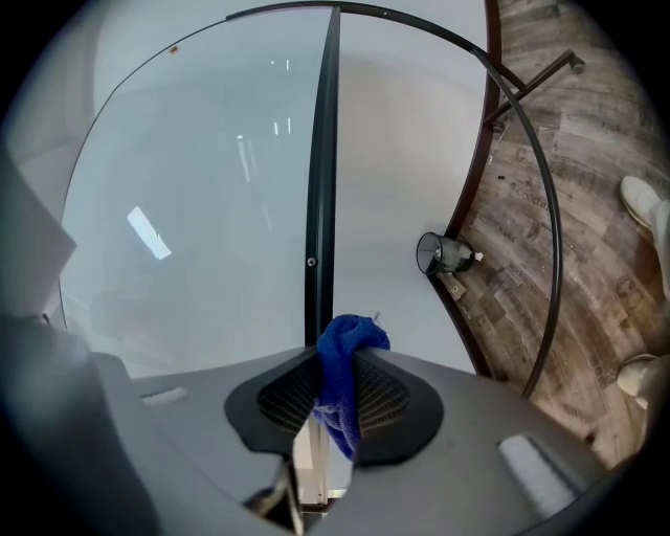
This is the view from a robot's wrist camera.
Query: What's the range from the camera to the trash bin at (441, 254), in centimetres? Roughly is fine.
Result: about 77 centimeters
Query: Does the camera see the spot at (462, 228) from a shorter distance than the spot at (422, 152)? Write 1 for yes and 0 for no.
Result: 0
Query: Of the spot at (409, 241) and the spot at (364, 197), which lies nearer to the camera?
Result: the spot at (364, 197)
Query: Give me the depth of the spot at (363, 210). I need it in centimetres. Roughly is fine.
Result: about 75 centimeters
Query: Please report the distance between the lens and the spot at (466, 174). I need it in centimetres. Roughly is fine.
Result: about 60 centimeters
